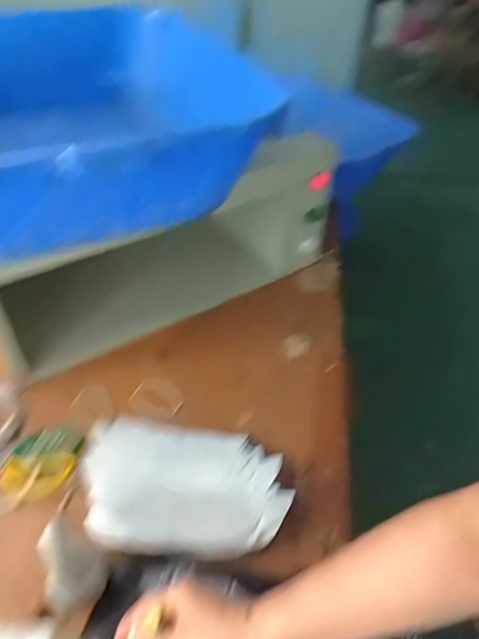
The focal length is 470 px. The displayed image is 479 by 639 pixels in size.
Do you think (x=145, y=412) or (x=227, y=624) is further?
(x=145, y=412)

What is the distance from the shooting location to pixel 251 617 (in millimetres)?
411

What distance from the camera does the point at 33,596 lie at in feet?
1.85

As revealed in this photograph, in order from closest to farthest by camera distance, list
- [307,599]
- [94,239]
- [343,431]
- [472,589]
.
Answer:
1. [472,589]
2. [307,599]
3. [94,239]
4. [343,431]

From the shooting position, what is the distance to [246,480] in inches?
26.54

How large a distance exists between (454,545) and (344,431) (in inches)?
15.55

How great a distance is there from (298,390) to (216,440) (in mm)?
171

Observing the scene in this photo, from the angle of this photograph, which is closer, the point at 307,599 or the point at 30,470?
the point at 307,599

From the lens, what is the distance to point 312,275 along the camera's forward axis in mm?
1036

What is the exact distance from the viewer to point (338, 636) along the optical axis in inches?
15.54

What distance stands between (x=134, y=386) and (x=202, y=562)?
321 mm

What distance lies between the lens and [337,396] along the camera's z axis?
2.567ft

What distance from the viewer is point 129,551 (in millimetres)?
584

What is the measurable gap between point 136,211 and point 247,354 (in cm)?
32.7

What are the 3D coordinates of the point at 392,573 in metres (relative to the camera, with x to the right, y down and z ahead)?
(0.128, 0.211, 0.391)

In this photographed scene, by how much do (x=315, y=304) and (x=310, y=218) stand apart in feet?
0.61

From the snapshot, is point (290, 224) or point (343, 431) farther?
point (290, 224)

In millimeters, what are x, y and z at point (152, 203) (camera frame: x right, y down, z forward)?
(-112, -149, 603)

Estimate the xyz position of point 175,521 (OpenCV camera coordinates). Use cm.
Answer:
(-8.6, 27.2, 63.3)

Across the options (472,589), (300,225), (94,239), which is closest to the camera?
(472,589)

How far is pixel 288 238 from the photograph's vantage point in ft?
3.25

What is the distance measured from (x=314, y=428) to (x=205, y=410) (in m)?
0.18

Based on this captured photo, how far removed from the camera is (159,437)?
69.4 cm
